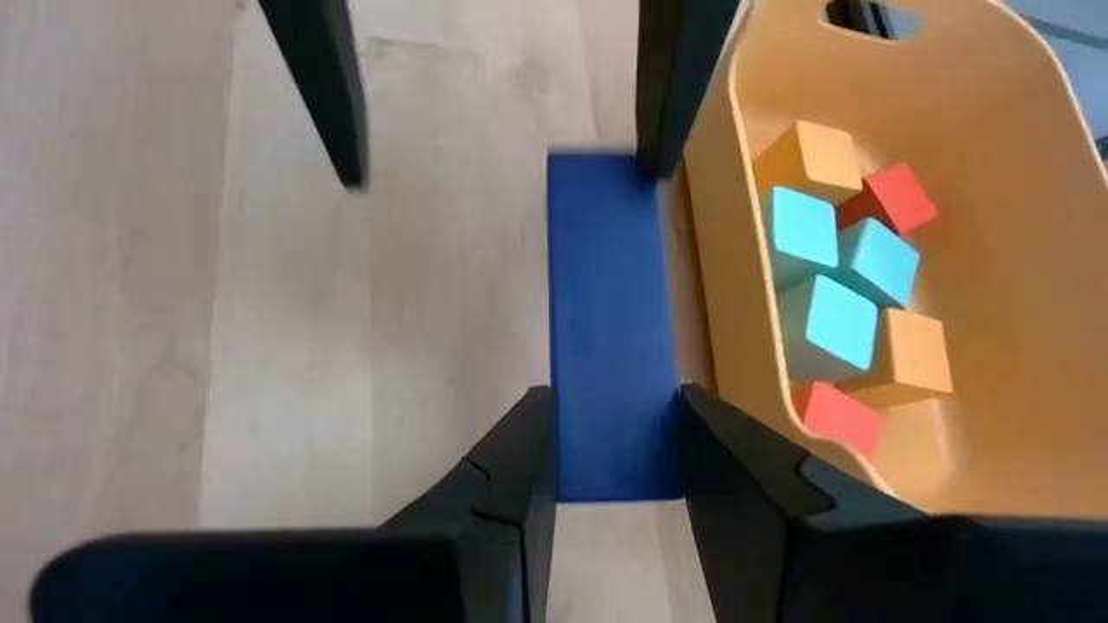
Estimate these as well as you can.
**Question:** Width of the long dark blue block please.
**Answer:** About 0.024 meters across.

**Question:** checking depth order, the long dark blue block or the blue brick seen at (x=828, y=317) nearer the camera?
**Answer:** The long dark blue block is the nearer one.

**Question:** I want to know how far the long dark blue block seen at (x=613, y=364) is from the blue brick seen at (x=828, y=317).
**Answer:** roughly 0.133 meters

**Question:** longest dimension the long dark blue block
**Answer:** Around 0.073 meters long.

